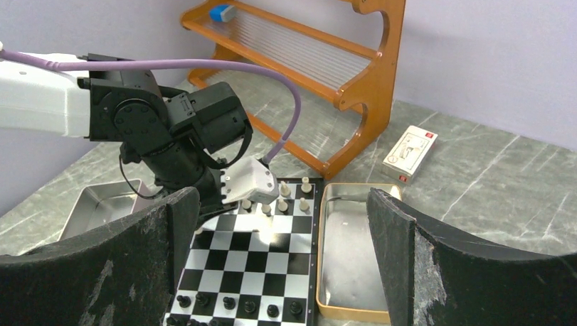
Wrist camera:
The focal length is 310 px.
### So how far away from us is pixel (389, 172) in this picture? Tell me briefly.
0.536 m from the camera.

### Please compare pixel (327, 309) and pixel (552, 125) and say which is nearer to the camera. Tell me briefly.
The nearer one is pixel (327, 309).

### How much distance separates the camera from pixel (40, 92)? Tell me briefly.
Close to 0.242 m.

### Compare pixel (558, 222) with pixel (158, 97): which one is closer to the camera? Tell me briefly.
Should be pixel (158, 97).

